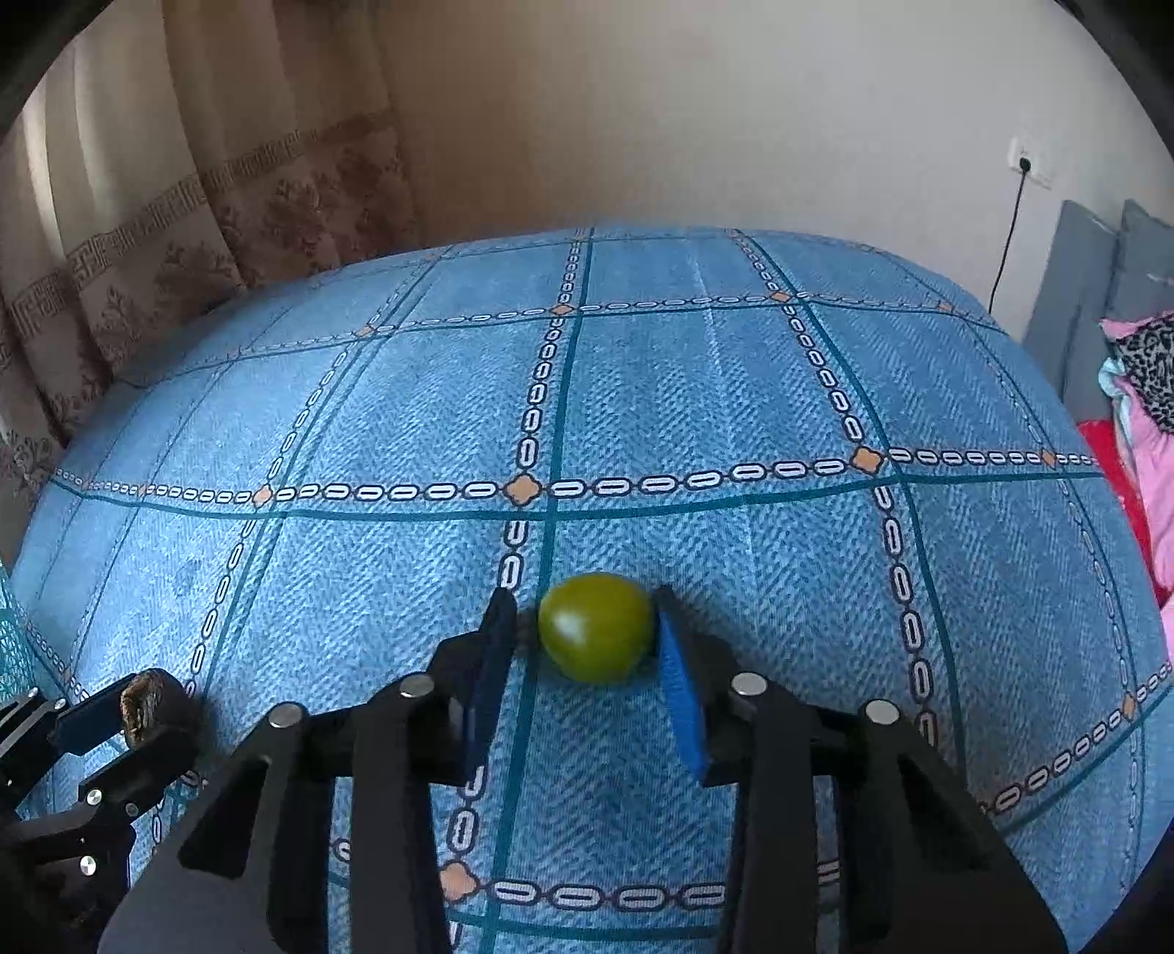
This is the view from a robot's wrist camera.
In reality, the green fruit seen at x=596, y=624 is 0.029m wide.
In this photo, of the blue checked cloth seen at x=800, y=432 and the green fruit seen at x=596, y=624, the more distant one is the blue checked cloth.
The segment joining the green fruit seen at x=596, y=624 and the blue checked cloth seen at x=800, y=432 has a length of 0.108m.
